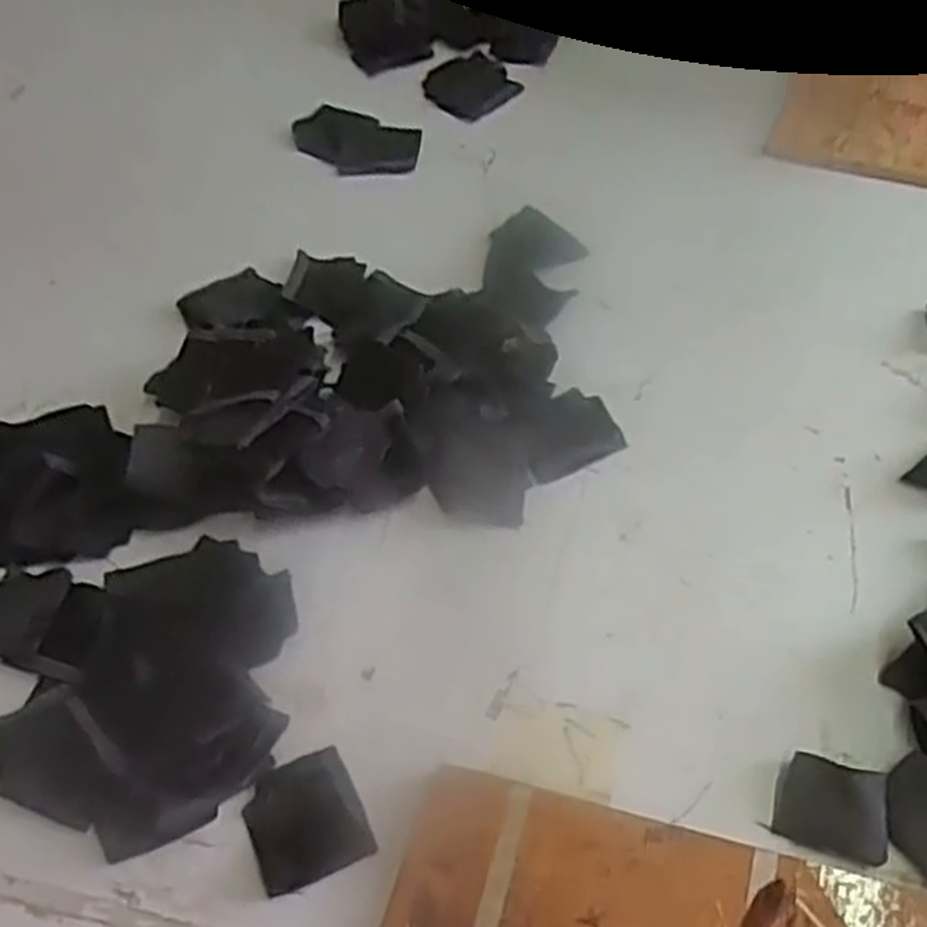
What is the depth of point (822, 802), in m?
0.389
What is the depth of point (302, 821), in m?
0.408
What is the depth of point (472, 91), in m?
0.705
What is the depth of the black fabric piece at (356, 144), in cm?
67.4
